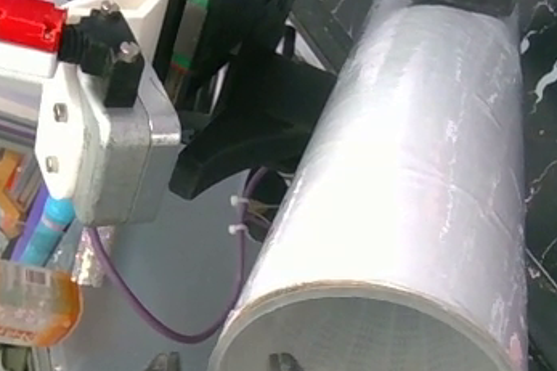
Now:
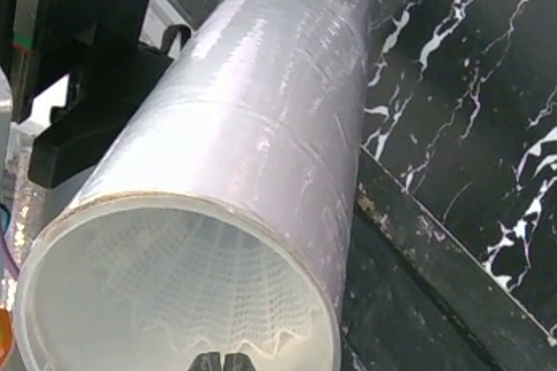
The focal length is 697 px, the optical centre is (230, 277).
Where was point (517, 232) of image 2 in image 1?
out of view
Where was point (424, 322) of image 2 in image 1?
hidden
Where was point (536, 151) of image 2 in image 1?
out of view
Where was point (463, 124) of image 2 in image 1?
out of view
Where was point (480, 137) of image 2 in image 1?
out of view
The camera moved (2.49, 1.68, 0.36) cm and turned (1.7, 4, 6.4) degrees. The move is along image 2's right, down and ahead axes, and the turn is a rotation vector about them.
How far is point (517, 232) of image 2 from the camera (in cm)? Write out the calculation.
Match in image 1: out of view, so can't triangulate
Depth ≈ 37.9 cm
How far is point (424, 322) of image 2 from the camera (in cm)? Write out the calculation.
Match in image 1: hidden, so can't triangulate
Depth ≈ 42.3 cm
